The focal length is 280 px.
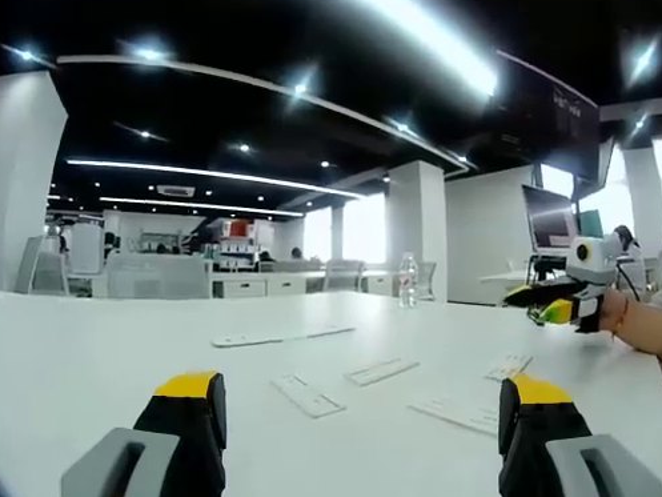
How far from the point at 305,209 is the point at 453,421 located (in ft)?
20.048

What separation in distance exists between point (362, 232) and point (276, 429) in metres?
5.943

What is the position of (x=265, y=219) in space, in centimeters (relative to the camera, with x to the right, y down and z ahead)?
(-149.2, -66.0, 629.0)

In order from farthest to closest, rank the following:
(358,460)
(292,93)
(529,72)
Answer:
(292,93), (529,72), (358,460)

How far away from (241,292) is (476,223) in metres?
4.316

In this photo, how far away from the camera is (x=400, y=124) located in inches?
135.78

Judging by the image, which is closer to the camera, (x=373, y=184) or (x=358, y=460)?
(x=358, y=460)

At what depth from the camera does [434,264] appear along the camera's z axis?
9.955ft

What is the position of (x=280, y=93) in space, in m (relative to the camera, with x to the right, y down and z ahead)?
(-0.638, -1.829, 2.965)

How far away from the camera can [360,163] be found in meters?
4.789

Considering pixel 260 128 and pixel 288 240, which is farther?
pixel 288 240

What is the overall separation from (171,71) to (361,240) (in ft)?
15.949

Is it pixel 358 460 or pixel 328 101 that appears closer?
pixel 358 460

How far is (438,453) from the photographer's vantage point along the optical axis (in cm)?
15.9

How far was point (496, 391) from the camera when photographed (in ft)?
0.800

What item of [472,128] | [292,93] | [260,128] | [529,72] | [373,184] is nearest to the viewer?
[529,72]

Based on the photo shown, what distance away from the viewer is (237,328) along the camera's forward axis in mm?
581

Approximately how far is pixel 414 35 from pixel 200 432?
9.030 feet

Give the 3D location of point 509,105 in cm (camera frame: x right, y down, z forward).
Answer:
(60.6, -49.7, 73.7)

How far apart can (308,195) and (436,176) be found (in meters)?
2.829

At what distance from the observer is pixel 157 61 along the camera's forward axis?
5.880 feet

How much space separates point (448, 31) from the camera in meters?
1.670

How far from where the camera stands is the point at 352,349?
0.452m
